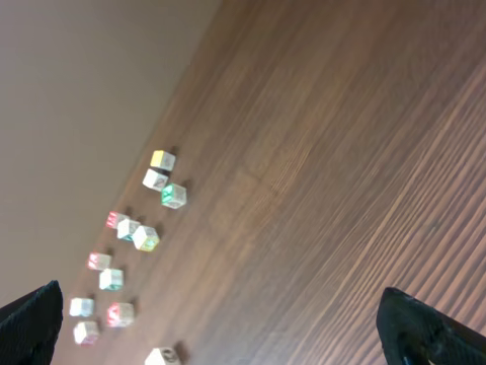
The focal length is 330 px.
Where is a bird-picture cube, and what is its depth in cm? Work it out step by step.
Position in the image: (145, 237)
Edge pixels: (135, 231), (156, 245)
Apparent span = √((156 - 135)² + (245 - 231)²) = 25 px
Physical span ≈ 4.4 cm
Depth = focal length × physical span / apparent span = 330 × 4.4 / 25 = 58.1 cm
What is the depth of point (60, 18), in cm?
53.8
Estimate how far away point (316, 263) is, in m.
0.36
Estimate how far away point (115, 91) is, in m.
0.63
